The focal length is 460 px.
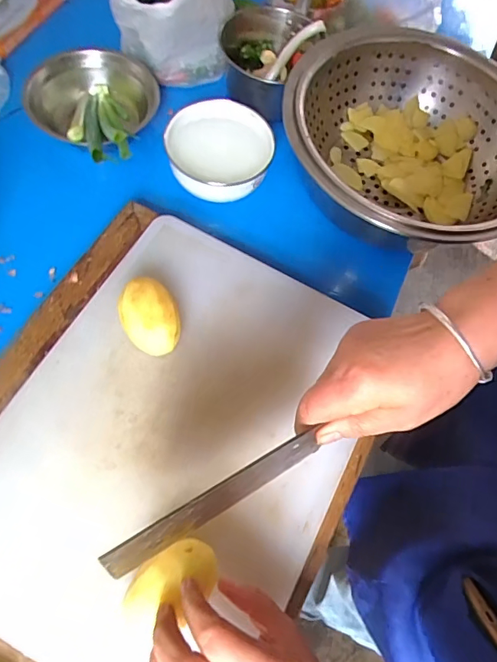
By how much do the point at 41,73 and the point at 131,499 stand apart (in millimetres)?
532

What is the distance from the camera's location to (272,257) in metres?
0.606

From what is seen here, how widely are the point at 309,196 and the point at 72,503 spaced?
1.498ft

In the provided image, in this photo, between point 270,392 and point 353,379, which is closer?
point 353,379

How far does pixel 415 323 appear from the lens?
0.306 metres

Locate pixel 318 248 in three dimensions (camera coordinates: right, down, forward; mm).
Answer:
(93, -110, 607)

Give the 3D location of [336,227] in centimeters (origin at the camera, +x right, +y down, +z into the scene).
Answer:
(11.8, -13.9, 61.2)

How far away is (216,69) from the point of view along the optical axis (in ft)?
2.321

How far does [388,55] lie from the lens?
634 millimetres

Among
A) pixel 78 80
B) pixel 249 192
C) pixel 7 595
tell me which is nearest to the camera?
pixel 7 595

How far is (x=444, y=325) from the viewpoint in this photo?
293mm

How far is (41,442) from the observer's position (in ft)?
1.400

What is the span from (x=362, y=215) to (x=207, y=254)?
7.10 inches

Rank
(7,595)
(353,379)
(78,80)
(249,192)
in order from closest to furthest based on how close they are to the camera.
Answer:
(353,379) < (7,595) < (249,192) < (78,80)

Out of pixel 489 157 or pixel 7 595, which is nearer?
pixel 7 595

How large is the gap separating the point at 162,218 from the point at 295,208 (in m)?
0.180

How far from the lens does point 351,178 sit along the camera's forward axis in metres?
0.648

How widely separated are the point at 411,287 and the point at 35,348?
129.2 cm

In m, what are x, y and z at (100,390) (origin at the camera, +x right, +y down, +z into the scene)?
(-0.145, 0.059, 0.448)

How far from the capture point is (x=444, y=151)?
67.4 centimetres

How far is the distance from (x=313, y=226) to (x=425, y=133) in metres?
0.234

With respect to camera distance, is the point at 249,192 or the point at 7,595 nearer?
the point at 7,595

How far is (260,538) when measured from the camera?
0.418 metres
